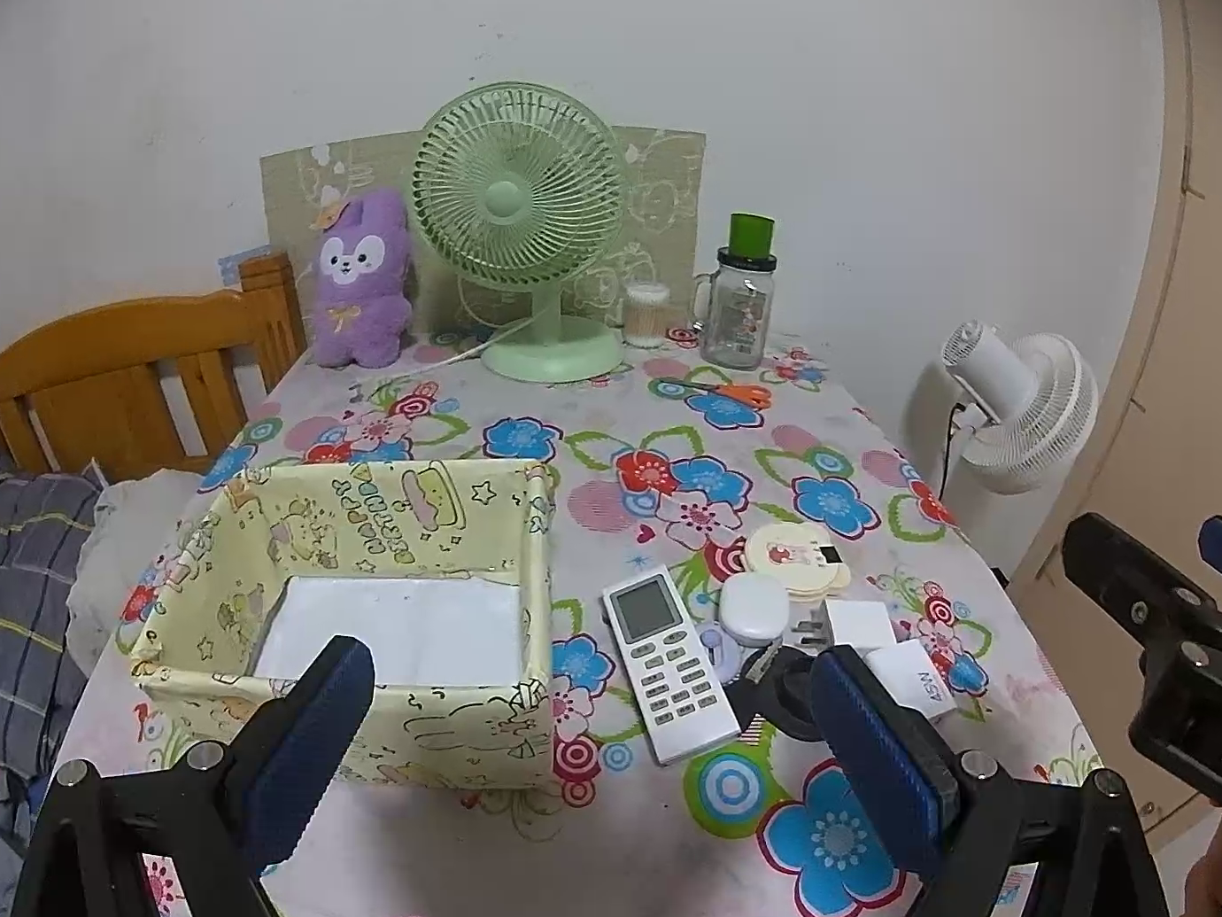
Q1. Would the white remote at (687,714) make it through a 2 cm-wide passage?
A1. no

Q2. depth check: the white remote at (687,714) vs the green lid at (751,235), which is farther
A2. the green lid

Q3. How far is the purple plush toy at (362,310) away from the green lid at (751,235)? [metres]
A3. approx. 0.460 m

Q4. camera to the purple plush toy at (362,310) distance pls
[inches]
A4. approx. 23.1 in

